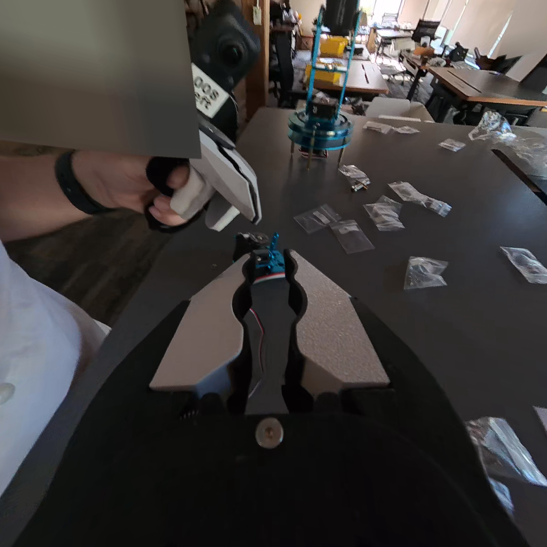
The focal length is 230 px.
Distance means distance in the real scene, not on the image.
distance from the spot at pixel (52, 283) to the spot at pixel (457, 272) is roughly 205.7 cm
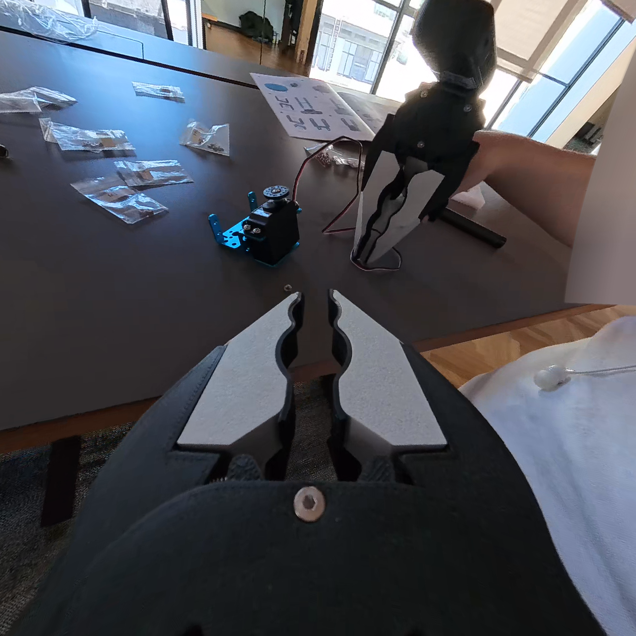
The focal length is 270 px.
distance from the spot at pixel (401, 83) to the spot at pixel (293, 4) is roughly 231.8 cm
